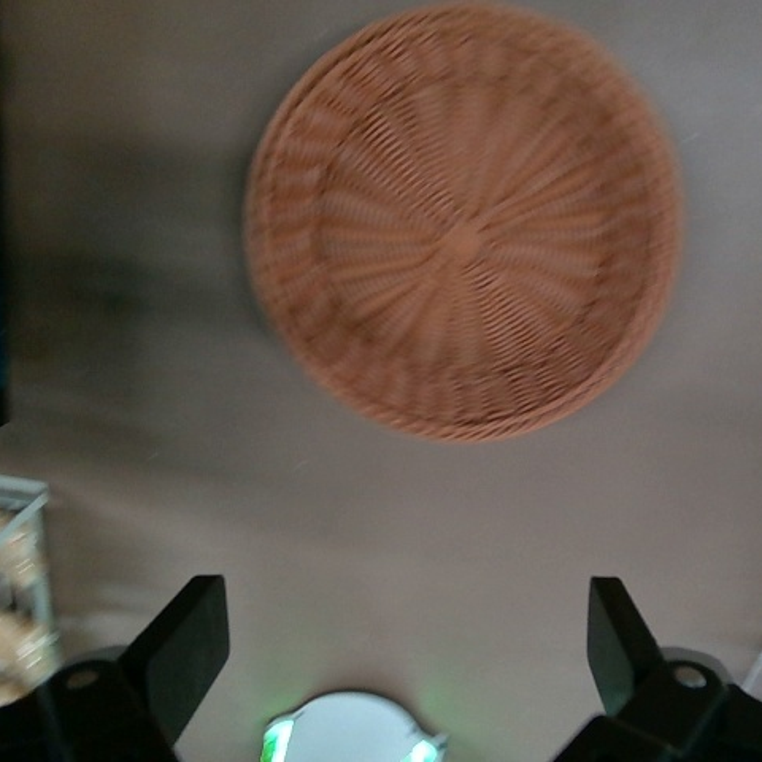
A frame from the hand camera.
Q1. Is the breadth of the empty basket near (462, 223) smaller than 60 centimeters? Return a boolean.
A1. True

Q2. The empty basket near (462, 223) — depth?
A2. 45.4 centimeters

